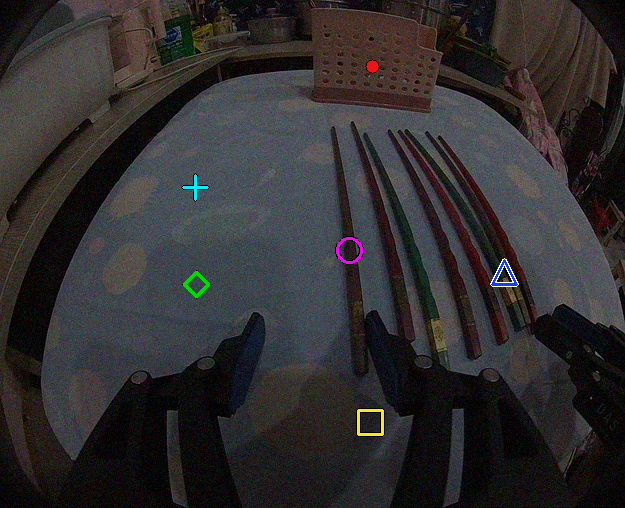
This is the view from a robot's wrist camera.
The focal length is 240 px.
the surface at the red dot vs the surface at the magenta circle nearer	The surface at the magenta circle.
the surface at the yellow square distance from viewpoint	94 millimeters.
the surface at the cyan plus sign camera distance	188 millimeters.
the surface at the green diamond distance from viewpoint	136 millimeters.
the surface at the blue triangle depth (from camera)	139 millimeters.
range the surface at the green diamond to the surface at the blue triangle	218 millimeters.
